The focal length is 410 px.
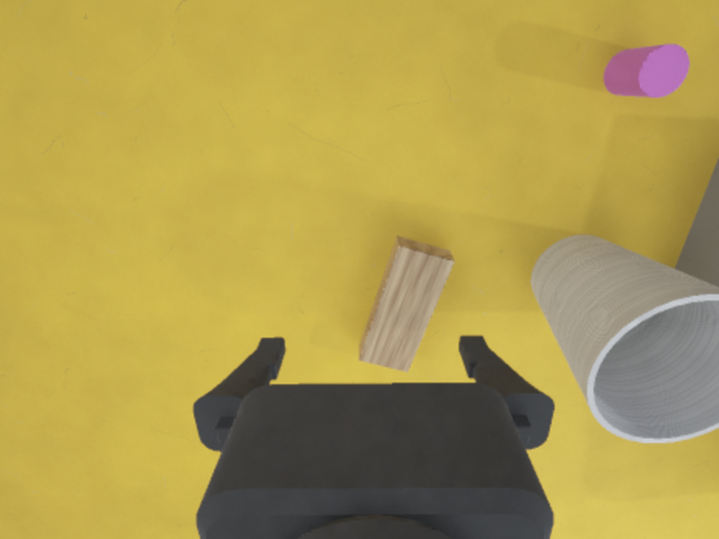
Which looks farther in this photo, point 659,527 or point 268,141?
point 659,527

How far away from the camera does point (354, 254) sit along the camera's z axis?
28.4 centimetres

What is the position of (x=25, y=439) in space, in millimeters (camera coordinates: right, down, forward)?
(-295, 150, 365)

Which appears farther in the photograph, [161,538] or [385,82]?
[161,538]

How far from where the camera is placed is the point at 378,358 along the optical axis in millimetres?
297

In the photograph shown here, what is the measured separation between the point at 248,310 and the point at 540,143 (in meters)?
0.229

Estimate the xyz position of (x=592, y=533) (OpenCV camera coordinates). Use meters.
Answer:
(0.236, 0.266, 0.406)

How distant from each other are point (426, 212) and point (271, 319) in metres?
0.139

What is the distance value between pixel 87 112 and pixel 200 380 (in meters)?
0.207

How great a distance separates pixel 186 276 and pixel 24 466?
0.270 metres

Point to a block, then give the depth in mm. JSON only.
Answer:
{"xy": [405, 304], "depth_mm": 278}

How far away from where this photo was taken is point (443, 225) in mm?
274

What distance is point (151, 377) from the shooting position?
333 millimetres

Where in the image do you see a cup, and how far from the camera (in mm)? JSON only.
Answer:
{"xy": [659, 358], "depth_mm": 237}

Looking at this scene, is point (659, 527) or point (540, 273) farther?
point (659, 527)

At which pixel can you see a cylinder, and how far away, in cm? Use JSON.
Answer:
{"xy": [646, 70], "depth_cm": 20.1}

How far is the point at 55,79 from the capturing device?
9.50 inches

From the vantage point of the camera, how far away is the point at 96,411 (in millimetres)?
349

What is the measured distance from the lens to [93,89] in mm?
243

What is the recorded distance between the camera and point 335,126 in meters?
0.249
